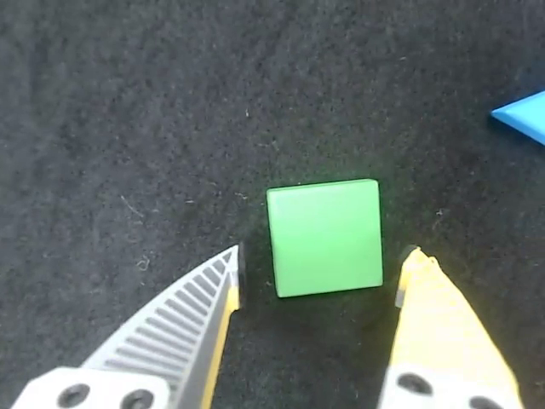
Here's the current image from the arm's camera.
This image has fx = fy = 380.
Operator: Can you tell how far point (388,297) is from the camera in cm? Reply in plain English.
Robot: Point (388,297) appears at a camera distance of 14.6 cm.
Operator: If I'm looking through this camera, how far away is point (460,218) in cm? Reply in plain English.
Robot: Point (460,218) appears at a camera distance of 14.4 cm.
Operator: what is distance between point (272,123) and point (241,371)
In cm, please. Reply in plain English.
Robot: The vector from point (272,123) to point (241,371) has a length of 9.3 cm.
